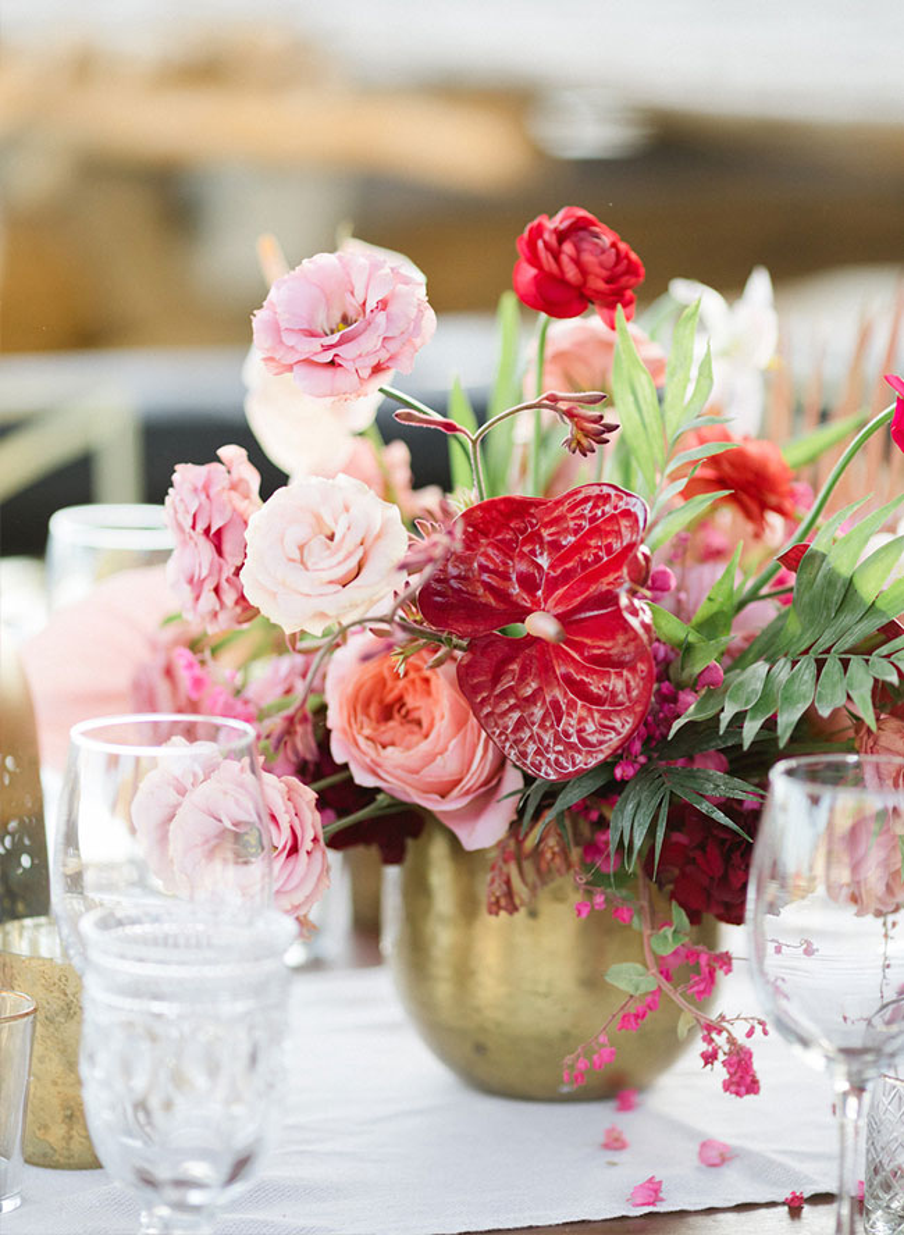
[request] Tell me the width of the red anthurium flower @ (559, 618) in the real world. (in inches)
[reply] 4.6 inches
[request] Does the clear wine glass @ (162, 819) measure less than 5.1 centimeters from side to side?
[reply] no
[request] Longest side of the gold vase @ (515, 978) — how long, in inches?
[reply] 5.8 inches
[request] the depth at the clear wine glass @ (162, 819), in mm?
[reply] 935 millimeters
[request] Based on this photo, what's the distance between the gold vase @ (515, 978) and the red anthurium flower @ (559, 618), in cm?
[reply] 20.4 centimeters
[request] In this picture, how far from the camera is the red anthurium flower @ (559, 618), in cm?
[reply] 100.4 centimeters
